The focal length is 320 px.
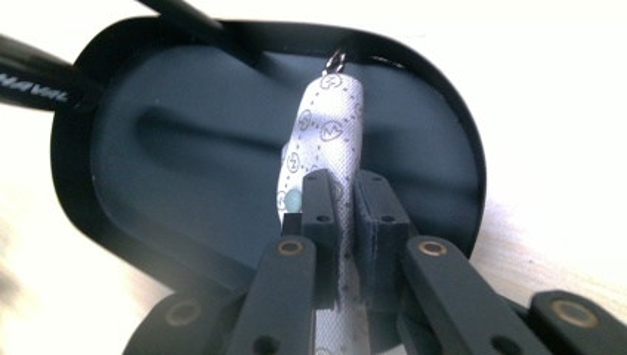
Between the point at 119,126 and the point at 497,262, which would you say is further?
the point at 119,126

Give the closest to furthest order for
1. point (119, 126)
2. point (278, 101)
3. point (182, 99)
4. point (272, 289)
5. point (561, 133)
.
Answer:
point (272, 289), point (561, 133), point (278, 101), point (182, 99), point (119, 126)

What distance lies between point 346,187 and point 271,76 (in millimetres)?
119

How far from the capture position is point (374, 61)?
0.17 metres

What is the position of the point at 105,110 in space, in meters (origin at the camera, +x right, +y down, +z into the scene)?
(-0.170, -0.055, 0.261)

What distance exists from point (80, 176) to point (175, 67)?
0.12 m

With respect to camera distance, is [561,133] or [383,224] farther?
[561,133]

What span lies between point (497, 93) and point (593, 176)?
0.165 ft

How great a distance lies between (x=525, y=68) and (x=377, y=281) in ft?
0.41

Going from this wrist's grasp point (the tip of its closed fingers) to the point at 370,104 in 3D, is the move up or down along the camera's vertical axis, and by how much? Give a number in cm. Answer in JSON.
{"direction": "up", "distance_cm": 4.4}

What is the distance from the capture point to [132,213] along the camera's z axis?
23.9cm

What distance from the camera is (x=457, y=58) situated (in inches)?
6.01

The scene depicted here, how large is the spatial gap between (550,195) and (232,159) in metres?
0.17

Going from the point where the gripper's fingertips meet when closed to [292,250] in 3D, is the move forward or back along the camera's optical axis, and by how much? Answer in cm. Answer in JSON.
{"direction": "back", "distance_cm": 4.2}

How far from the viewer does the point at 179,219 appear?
21.7cm

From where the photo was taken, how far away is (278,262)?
6.6 cm

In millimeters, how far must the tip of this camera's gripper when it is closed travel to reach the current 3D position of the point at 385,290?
41

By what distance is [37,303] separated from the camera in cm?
27.7

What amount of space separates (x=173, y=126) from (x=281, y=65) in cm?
9.2

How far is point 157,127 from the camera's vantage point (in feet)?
0.77

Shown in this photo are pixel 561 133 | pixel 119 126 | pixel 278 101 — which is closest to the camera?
pixel 561 133

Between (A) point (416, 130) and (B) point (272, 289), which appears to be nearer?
(B) point (272, 289)

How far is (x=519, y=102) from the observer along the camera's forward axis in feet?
0.46

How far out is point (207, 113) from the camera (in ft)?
0.70

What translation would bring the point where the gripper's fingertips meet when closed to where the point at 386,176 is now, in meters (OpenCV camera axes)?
(0.028, -0.007, 0.049)

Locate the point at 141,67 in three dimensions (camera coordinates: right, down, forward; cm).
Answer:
(-13.3, -8.5, 24.7)

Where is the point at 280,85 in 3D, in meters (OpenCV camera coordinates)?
(-0.020, -0.055, 0.192)
